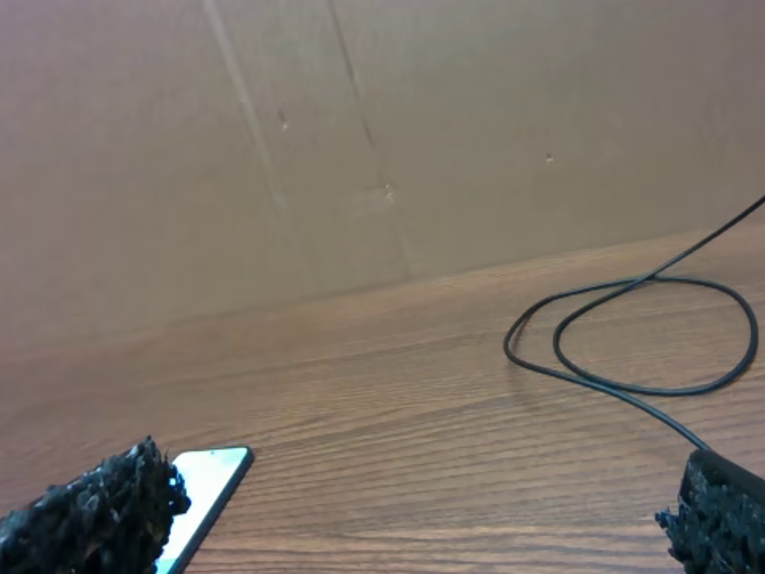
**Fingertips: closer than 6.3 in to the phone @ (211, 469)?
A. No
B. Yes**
A

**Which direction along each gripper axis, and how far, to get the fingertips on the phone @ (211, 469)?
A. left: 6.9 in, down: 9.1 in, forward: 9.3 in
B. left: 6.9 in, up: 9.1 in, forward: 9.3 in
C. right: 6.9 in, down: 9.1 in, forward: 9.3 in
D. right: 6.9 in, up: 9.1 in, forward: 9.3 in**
A

